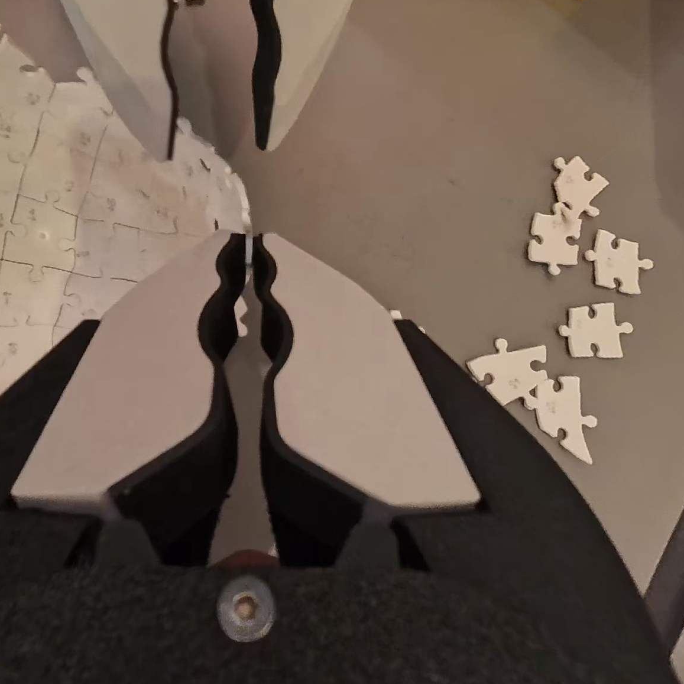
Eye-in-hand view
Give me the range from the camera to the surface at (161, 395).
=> 7.5 centimeters
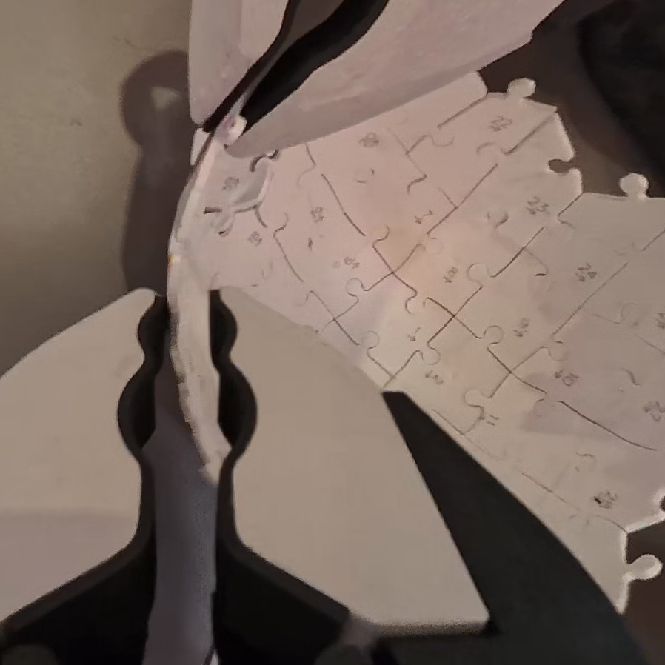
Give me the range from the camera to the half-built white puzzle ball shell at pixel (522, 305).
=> 20.3 centimeters
